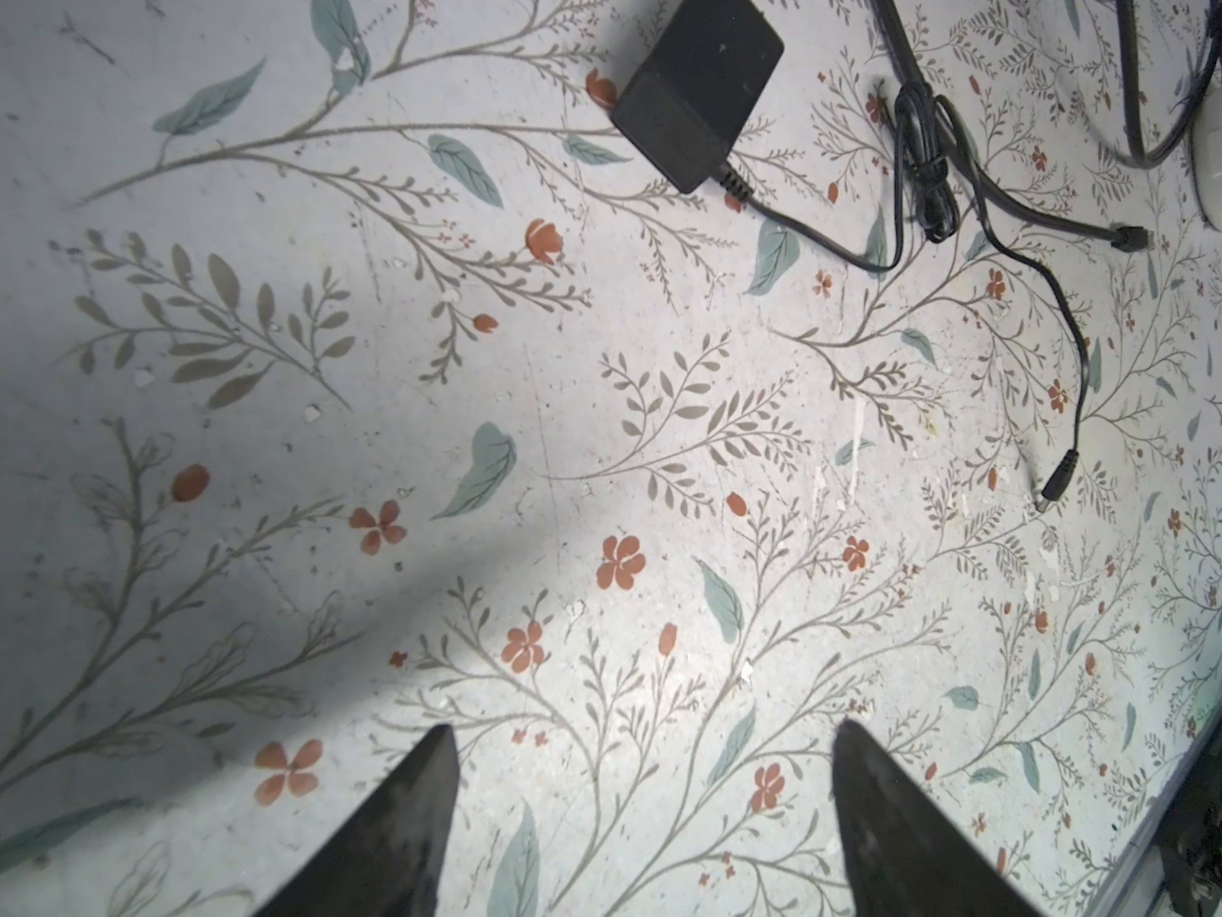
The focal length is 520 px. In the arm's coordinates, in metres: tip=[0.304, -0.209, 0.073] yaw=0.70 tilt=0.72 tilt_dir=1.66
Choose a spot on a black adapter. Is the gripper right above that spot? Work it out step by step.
Black adapter: pixel (692, 93)
Spot straight below the gripper: (544, 670)
Error right in the image: about 0.032 m
Error up in the image: about 0.155 m
Image right, in the arm's axes = (cos(yaw), sin(yaw)) = (cos(0.70), sin(0.70)) = (0.765, 0.644)
Image up, in the arm's axes = (-sin(yaw), cos(yaw)) = (-0.644, 0.765)
Move = error right * image right + error up * image up = 0.032 * (0.765, 0.644) + 0.155 * (-0.644, 0.765) = (-0.075, 0.139) m
Goal = tip + move = (0.304, -0.209) + (-0.075, 0.139) = (0.229, -0.070) m
Distance to move = sqrt((-0.075)^2 + 0.139^2) = 0.158 m
Lined up (within 0.02 m)? 0.158 >= 0.02, so no
